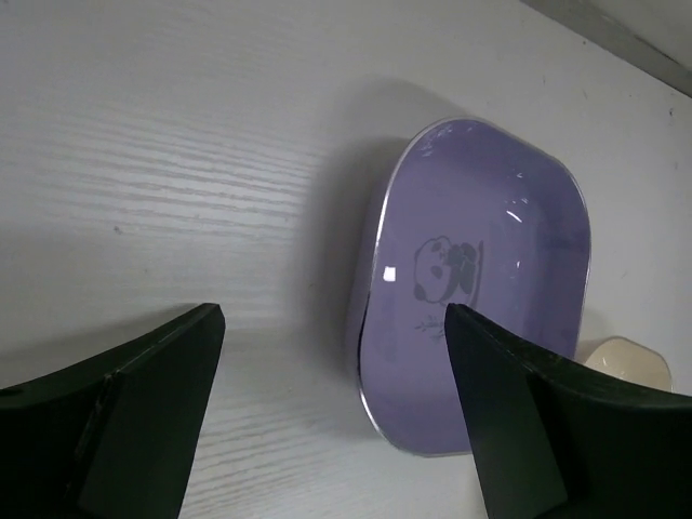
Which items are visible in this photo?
The photo shows a purple dish, part of a cream-coloured rounded object, a pale tabletop and two dark gripper fingers.
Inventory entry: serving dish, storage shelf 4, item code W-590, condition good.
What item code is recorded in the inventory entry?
W-590
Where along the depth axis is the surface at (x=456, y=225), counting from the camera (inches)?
approximately 8.3 in
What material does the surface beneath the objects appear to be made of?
Wood or a wood-effect laminate
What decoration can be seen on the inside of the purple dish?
The inside of the dish bears a printed drawing of a panda.
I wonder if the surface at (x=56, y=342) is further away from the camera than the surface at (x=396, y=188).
no
